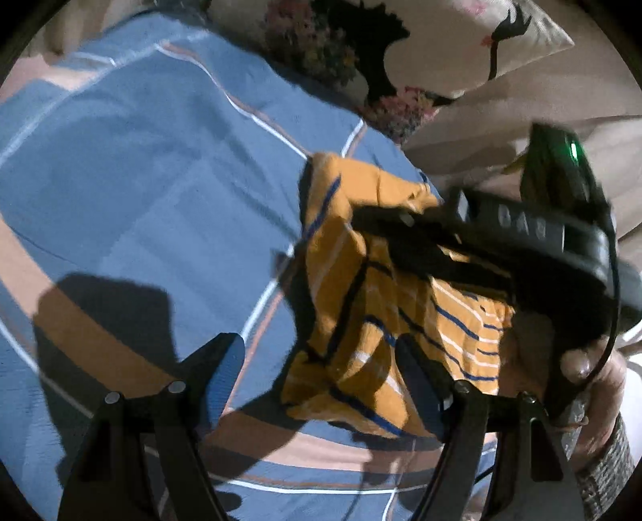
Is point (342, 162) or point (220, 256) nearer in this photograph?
point (220, 256)

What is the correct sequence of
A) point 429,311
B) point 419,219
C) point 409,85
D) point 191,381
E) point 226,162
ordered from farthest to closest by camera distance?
1. point 409,85
2. point 429,311
3. point 226,162
4. point 419,219
5. point 191,381

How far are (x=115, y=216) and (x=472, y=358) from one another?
0.330m

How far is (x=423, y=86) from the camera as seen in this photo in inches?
7.81

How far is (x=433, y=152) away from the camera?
0.348 m

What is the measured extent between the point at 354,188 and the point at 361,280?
0.090 m

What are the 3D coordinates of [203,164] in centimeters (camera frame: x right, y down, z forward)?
(-7.1, -6.5, 12.9)

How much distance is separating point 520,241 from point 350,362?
8.9 centimetres

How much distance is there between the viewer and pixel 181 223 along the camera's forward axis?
0.377 ft

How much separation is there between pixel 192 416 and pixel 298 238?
0.404 feet

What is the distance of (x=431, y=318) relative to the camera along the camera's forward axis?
172mm

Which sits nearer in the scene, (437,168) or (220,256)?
(220,256)

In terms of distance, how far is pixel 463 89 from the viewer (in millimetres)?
185

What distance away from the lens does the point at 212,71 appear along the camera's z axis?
0.471ft

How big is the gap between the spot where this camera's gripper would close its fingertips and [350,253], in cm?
5.0

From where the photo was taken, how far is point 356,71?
0.663 feet

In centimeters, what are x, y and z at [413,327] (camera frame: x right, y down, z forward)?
(6.3, 3.8, 15.6)

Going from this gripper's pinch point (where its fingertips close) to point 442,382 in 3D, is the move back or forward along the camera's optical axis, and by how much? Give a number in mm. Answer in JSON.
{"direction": "back", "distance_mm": 58}

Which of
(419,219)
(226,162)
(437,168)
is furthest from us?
(437,168)

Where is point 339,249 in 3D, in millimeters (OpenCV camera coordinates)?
(12, -13, 144)

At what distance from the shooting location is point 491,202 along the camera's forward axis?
71mm

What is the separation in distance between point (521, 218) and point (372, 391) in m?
0.100

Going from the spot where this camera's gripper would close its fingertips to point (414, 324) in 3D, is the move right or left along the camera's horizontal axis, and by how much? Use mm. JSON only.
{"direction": "right", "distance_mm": 65}

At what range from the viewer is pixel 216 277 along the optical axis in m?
0.121

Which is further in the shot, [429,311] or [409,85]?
[409,85]

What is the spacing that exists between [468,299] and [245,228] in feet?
0.722

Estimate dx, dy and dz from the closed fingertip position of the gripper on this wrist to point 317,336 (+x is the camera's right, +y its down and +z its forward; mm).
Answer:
(-1, 2, 6)
